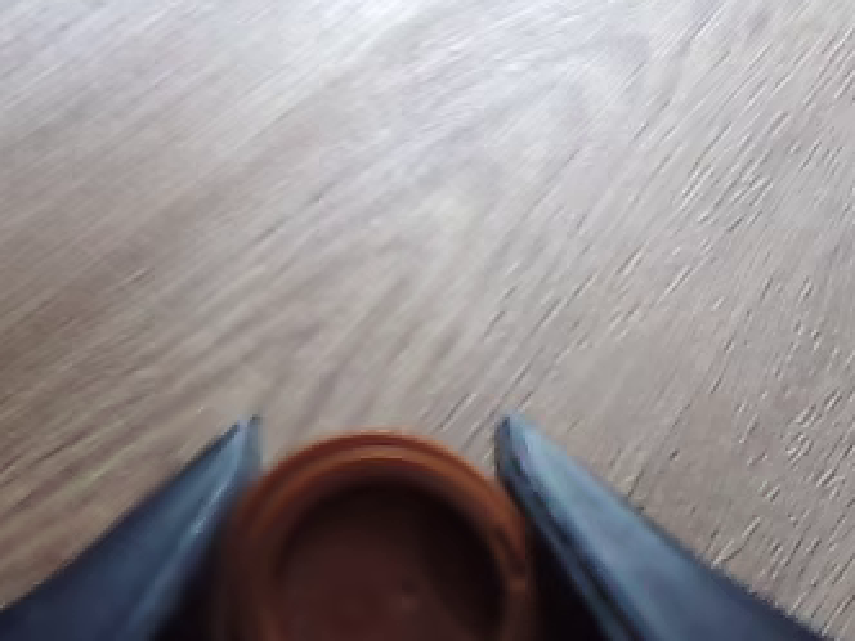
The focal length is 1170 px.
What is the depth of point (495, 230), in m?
0.287
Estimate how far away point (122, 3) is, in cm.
34.8
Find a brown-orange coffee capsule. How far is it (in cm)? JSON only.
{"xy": [379, 624], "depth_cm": 9.1}
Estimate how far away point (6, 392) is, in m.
0.262
